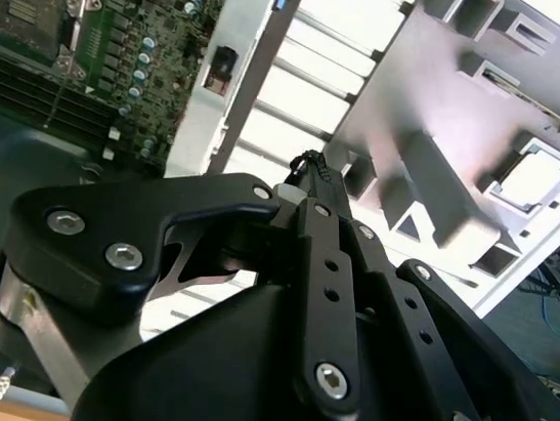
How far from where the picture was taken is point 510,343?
67.42 inches

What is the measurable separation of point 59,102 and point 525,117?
39.0cm

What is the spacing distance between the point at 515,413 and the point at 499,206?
34.6 cm

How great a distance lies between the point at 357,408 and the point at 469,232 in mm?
199

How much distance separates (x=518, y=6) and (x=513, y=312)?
163.2cm

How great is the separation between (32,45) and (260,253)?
0.30 meters

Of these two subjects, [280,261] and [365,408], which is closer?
[365,408]

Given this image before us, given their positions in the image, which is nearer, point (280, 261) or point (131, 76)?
point (280, 261)

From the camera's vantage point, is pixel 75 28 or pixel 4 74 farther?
pixel 4 74

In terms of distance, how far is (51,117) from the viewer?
33.8 cm

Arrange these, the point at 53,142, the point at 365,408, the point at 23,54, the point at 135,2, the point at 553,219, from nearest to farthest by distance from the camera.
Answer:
the point at 365,408 → the point at 135,2 → the point at 23,54 → the point at 53,142 → the point at 553,219

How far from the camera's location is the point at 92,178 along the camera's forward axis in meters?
0.33

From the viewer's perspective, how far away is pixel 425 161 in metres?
0.32

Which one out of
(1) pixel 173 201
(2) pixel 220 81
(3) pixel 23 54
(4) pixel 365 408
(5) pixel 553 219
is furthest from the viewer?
(5) pixel 553 219

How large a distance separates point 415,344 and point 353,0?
28.9 cm

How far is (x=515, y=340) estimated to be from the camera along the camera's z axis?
5.568 feet

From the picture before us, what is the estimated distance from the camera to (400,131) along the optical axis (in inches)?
13.79

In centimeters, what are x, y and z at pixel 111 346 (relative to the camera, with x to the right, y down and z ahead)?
(-3.0, 2.4, 7.2)

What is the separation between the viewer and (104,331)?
75 mm

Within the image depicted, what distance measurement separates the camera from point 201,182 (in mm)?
109

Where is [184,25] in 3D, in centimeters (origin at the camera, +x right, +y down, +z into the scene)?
(-7.0, -13.7, 29.8)

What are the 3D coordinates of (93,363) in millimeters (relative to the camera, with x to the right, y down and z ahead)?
(-31, 26, 69)

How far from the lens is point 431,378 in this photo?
0.07m
